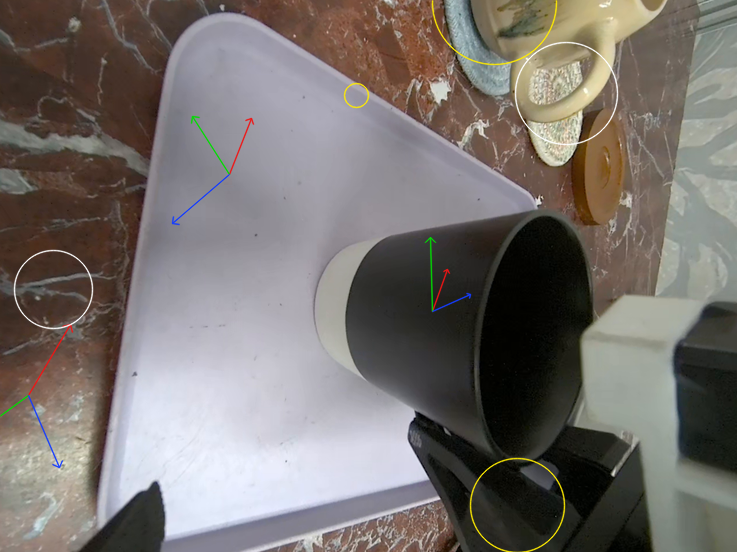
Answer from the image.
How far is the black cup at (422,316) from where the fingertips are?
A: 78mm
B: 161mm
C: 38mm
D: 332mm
A
